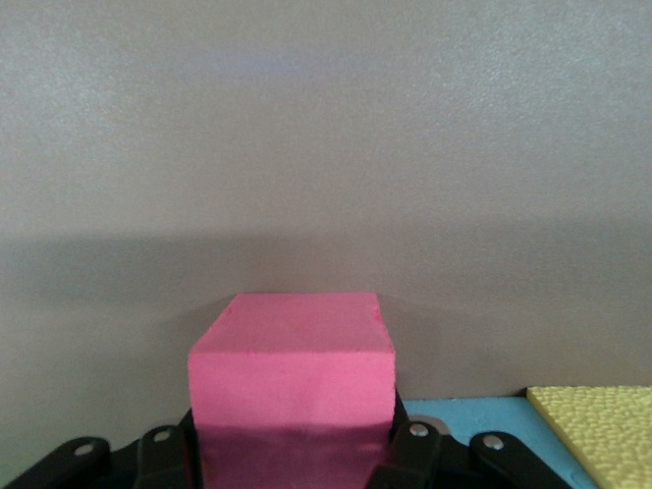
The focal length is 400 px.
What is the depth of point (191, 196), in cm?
16.2
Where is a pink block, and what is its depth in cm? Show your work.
Location: (292, 377)
Endpoints: (191, 390), (394, 390)
Size in pixels = 394 - 191 = 203 px
Physical size ≈ 5.6 cm
Depth = focal length * physical size / size in pixels = 400 * 5.6 / 203 = 11.0 cm
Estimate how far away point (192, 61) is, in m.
0.151
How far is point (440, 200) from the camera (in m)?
0.157
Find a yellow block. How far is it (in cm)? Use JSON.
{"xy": [603, 423], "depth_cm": 14.7}
